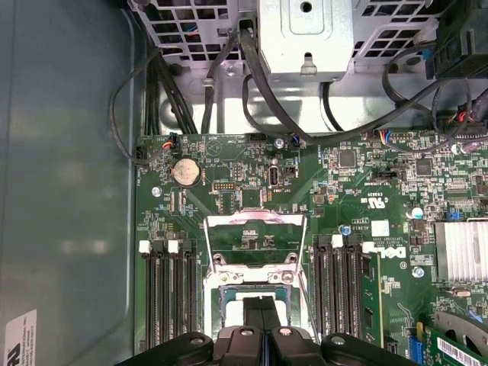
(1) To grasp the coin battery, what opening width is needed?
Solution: 0.022 m.
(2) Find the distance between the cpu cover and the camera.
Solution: 0.226 m.
